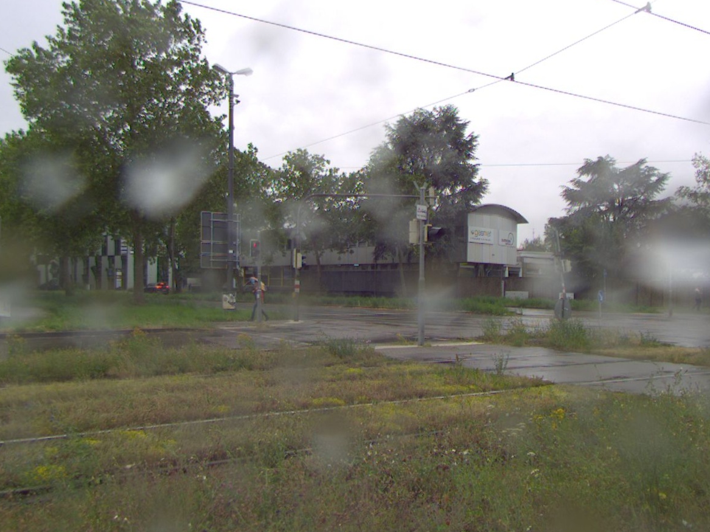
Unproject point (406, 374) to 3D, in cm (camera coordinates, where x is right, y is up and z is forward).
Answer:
(75, -153, 876)

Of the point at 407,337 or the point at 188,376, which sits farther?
the point at 407,337

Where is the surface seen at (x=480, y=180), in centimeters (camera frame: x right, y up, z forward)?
(1183, 775, 5659)

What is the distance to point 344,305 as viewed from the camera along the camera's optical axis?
1690 inches

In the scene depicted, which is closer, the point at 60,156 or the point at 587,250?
the point at 60,156

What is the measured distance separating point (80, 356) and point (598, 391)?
776 cm

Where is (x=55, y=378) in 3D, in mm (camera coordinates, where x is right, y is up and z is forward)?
(-4178, -1513, 8286)

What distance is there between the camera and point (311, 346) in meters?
11.8

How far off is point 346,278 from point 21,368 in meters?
62.9

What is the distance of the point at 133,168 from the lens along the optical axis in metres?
33.4

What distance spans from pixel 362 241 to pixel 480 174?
1628 centimetres

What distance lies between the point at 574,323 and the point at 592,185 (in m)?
65.5

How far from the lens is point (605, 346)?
13.4 meters

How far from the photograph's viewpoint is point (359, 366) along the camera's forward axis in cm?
997

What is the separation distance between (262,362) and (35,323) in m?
8.62

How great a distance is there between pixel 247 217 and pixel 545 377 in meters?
56.9

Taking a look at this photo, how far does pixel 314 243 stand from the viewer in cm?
6292

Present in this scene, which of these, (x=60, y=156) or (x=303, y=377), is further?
(x=60, y=156)

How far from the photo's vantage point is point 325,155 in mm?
58548

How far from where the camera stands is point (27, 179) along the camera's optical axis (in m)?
32.0

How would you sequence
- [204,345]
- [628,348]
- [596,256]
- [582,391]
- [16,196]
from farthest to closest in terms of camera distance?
[596,256] > [16,196] > [628,348] > [204,345] > [582,391]

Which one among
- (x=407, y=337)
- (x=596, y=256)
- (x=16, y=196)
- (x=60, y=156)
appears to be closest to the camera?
(x=407, y=337)

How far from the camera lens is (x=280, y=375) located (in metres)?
8.81
